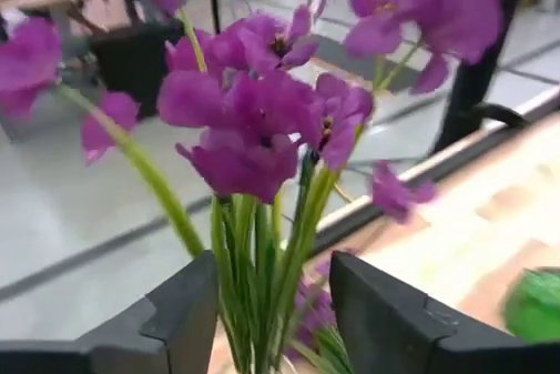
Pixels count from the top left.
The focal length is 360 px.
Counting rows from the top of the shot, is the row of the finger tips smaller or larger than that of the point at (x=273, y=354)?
Smaller
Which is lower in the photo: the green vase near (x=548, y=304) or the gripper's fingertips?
The green vase near (x=548, y=304)
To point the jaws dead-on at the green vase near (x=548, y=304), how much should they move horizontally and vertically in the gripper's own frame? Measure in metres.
Right 0.245 m and down 0.126 m
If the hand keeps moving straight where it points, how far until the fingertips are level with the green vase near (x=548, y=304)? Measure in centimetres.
15.4 cm
